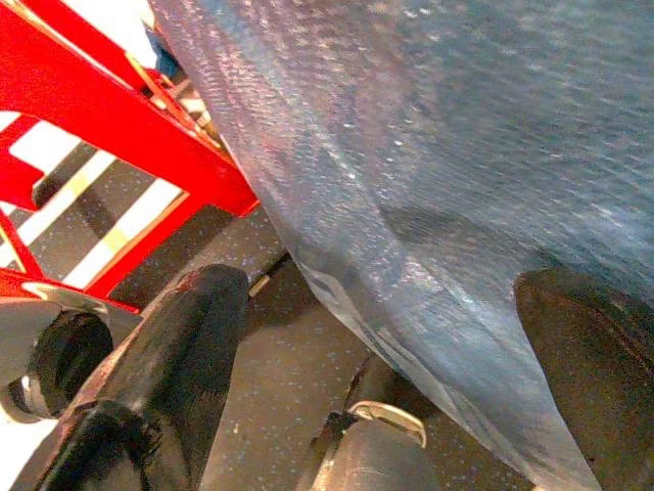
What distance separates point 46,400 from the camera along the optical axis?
0.29m

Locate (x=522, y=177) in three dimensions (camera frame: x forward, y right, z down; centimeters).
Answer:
(8.7, 4.1, -1.3)

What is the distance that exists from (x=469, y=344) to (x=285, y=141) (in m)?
0.12

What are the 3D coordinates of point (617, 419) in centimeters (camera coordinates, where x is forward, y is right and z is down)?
(6.9, 4.8, 3.0)

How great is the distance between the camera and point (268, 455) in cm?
66.9

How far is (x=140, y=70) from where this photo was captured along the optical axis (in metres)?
0.73

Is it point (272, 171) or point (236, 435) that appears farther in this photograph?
point (236, 435)

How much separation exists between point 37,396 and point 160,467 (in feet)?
0.98

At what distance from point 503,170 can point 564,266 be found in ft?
0.09

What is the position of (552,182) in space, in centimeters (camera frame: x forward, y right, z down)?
(8.3, 4.6, -1.2)

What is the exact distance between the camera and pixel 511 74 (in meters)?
0.07

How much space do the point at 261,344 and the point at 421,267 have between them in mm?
570

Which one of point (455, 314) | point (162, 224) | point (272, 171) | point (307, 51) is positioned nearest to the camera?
point (307, 51)

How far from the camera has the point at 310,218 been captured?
0.787ft

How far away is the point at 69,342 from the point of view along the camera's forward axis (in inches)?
12.19

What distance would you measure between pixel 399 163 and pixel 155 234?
563 mm

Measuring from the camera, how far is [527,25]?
0.208ft

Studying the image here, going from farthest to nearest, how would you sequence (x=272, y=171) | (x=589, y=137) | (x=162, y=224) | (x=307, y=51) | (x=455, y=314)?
(x=162, y=224)
(x=272, y=171)
(x=455, y=314)
(x=307, y=51)
(x=589, y=137)

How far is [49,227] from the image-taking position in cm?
80.5

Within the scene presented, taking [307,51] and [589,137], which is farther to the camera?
[307,51]

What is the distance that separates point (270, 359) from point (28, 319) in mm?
432

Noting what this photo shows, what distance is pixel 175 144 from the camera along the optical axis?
501 millimetres
